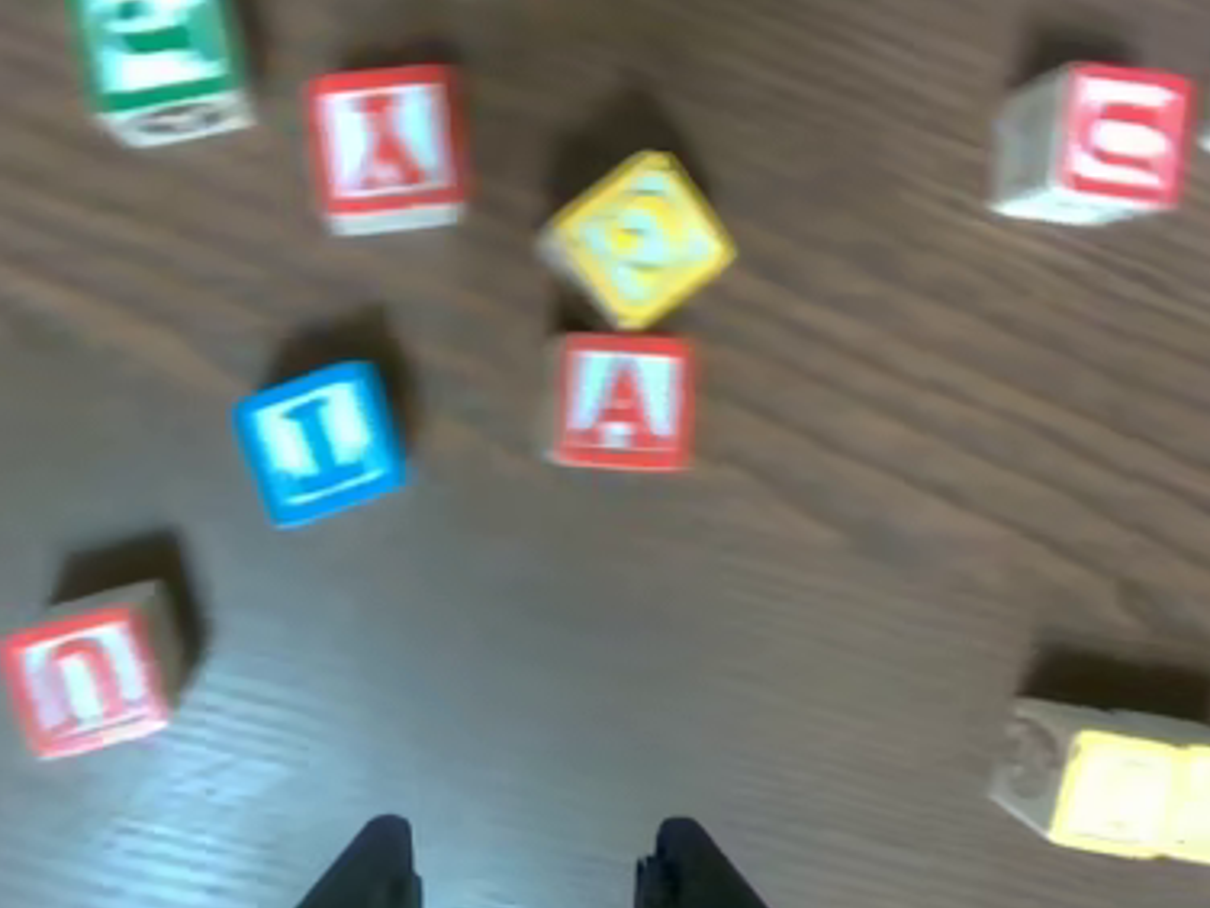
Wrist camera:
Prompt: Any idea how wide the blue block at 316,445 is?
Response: Just about 1.3 inches.

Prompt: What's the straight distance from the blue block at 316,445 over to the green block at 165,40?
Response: I'd say 3.6 inches.

